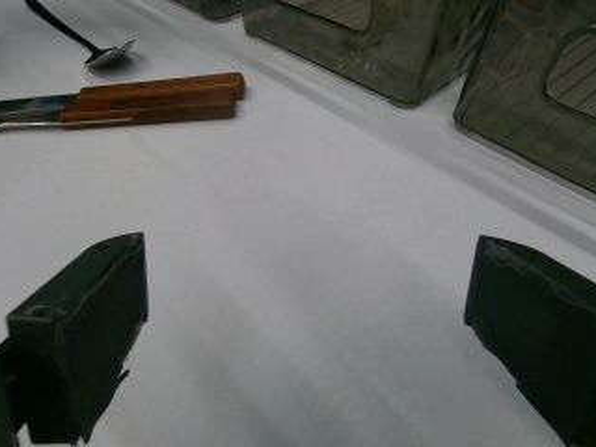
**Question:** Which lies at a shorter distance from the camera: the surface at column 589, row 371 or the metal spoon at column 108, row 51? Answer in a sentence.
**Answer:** The closer one is the surface at column 589, row 371.

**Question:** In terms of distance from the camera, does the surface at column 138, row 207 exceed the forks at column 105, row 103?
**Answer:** Nope

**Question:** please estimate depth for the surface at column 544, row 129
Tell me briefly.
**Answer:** Depth: 7.2 in.

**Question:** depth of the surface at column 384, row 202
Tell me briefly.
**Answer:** About 7.2 in from the camera.

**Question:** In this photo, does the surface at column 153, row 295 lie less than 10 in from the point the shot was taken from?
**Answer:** Yep

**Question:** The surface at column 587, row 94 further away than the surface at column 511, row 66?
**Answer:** Yep

